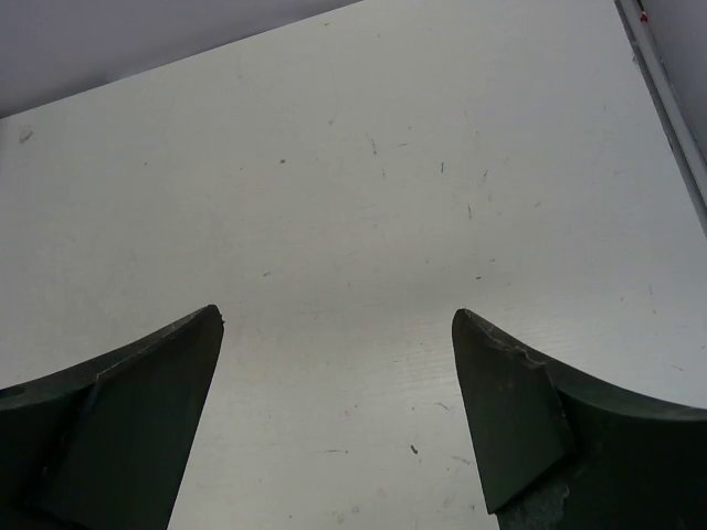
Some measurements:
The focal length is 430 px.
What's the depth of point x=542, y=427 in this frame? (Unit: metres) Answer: 0.080
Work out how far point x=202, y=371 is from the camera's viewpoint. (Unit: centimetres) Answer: 13.3
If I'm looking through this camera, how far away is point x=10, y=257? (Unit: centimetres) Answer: 60.4
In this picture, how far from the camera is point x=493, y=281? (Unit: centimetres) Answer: 40.4
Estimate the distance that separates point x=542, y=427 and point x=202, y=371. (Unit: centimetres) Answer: 9.8
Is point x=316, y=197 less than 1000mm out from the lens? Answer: yes
